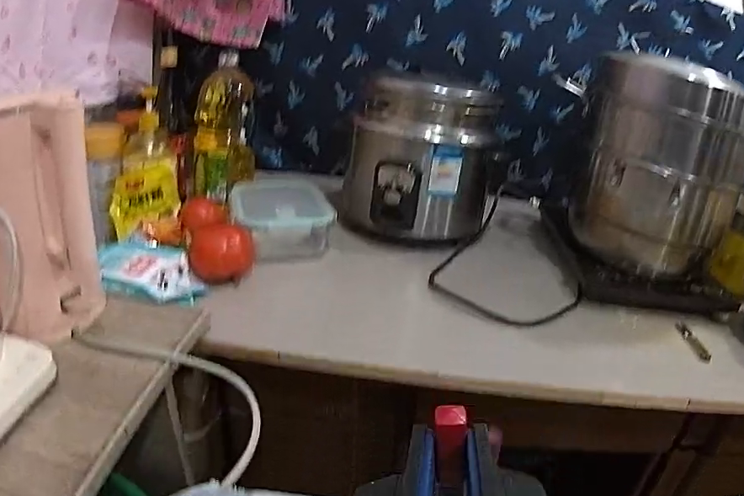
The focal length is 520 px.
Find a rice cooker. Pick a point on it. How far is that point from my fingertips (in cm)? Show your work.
Where the fingertips would meet: pixel (448, 439), depth ≈ 13.1 cm
Rice cooker: pixel (418, 162), depth ≈ 73.7 cm
Forward = object depth - fingertip depth = 73.7 - 13.1 = 60.6 cm
Right of the fingertips ≈ -4.5 cm
Down from the fingertips ≈ -24.2 cm
Straight-line distance = √(forward² + right² + down²) = √(60.6² + (-4.5)² + (-24.2)²) = 65.4 cm
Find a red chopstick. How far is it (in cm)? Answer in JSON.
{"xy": [450, 481], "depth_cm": 11.6}
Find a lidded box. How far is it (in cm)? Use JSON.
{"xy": [279, 216], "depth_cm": 68.4}
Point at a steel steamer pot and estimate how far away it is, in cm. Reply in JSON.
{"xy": [666, 171], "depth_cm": 65.0}
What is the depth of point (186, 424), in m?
0.67
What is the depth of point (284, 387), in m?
0.69
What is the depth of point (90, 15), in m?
0.62
